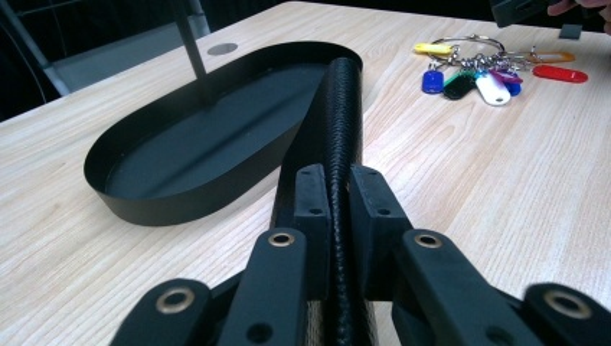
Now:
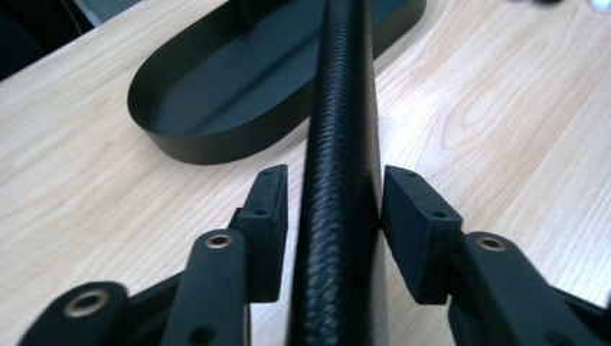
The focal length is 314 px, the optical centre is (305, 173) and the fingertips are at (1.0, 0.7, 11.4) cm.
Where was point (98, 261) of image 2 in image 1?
[24, 329]
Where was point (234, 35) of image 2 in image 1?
[195, 110]
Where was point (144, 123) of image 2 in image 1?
[99, 185]
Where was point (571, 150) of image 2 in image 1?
[473, 213]
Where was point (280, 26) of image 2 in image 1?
[238, 104]
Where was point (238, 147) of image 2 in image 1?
[190, 209]
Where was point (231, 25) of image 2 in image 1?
[194, 101]
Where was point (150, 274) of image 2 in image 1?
[82, 339]
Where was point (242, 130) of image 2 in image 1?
[194, 193]
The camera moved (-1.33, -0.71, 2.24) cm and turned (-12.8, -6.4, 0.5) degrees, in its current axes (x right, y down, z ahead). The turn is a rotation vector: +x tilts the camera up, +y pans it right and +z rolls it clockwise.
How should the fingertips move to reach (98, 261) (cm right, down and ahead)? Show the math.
In image 1: (24, 329)
Lens distortion: small
With the camera's turn undone = (24, 329) rotated by (12.8, 6.4, -0.5) degrees = (100, 242)
Shift in y = 242 − 261 = -19 px
Pixels from centre = 242 − 173 = 69 px
Depth = (focal length × move down − pixels from centre × move ahead) / shift = (314 × (-0.71) − 69 × 2.24) / (-19) = (-222.94 − 154.56) / (-19) = -377.5 / (-19) = 19.9 cm
Right of the camera ≈ -13.3 cm
Down from the camera ≈ 5.7 cm
Offset = (right, down, depth) − fingertips = (-13.3, 5.7, 19.9) − (1.0, 0.7, 11.4) = (-14.3, 5.0, 8.5) cm
Between the fingers? no
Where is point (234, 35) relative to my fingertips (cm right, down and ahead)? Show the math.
In image 1: (195, 110)
Lens distortion: small
With the camera's turn undone = (195, 110) rotated by (12.8, 6.4, -0.5) degrees = (226, 37)
Shift in x = 226 − 234 = -8 px, too small to triangulate
Depth ≈ 31.8 cm
Right of the camera ≈ -7.3 cm
Down from the camera ≈ -14.1 cm
Offset = (right, down, depth) − fingertips = (-7.3, -14.1, 31.8) − (1.0, 0.7, 11.4) = (-8.3, -14.8, 20.4) cm
Between the fingers? no
